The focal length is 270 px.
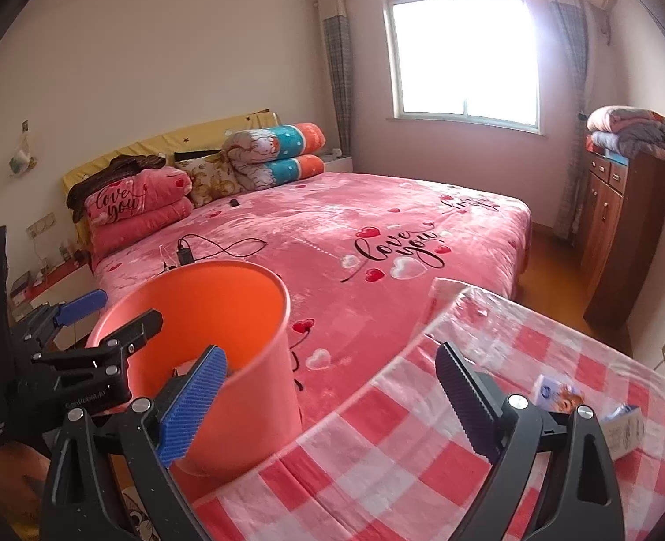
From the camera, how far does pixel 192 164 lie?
5.002ft

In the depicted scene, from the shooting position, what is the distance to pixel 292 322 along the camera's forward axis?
1.854ft

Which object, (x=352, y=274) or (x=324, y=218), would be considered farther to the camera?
(x=324, y=218)

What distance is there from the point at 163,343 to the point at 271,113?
2444 millimetres

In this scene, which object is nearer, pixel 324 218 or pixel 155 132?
pixel 324 218

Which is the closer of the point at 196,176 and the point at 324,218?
the point at 324,218

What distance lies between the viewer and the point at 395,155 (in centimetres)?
250.2

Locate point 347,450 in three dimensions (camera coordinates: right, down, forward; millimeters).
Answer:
(15, 181, 230)

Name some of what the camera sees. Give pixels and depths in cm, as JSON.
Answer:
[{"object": "checked worktop", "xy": [375, 479], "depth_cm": 19.9}]

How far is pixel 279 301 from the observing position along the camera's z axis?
0.836ft

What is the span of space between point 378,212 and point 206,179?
116.0 centimetres

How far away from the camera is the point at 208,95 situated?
1.719 metres

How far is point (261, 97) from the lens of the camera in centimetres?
207.2

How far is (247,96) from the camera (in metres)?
1.970

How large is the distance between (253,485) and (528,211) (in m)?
1.537

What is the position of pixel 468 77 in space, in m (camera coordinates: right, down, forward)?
(1.219, -1.737, 1.751)

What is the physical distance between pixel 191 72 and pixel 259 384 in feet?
7.914

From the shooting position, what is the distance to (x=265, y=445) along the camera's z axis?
22.5cm
